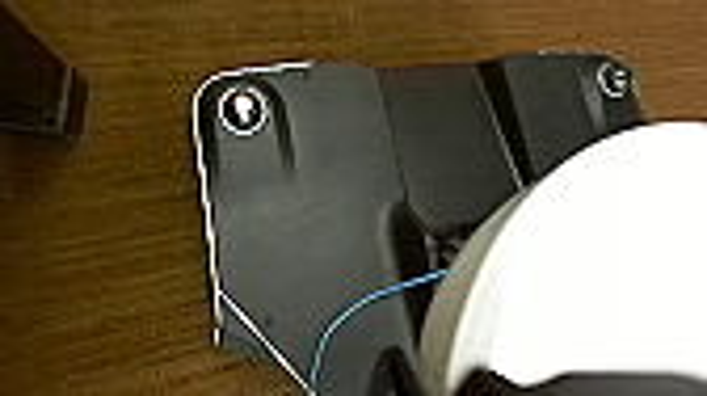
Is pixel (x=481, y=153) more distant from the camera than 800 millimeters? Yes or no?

no

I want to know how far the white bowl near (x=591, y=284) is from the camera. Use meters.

0.132 meters

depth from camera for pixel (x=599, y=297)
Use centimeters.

13.3 centimeters

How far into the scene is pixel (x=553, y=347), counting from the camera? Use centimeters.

13.0 centimeters

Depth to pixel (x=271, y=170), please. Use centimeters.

43.5 centimeters

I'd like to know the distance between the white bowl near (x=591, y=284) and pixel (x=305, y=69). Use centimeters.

41.6 centimeters

